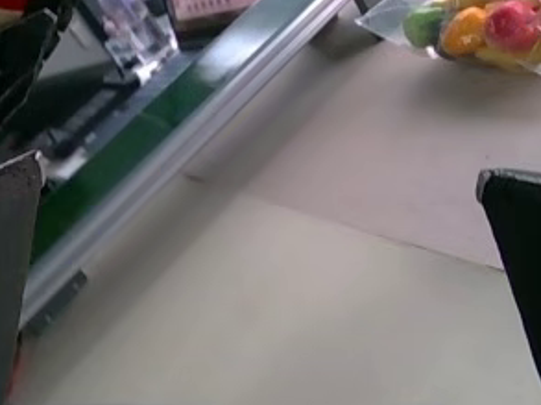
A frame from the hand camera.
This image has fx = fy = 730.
Q: Estimate depth: point (x=421, y=257). In inches, please.
A: Approx. 16.4 inches
Q: How far does the camera sit from point (x=157, y=374)? In inches, please.
A: Approx. 18.5 inches
Q: Looking at this photo, what's the depth of point (x=311, y=226)? In inches, please.
A: Approx. 19.8 inches
Q: Of the two, point (x=202, y=174) and point (x=159, y=378), which is closest to the camera?
A: Point (x=159, y=378)
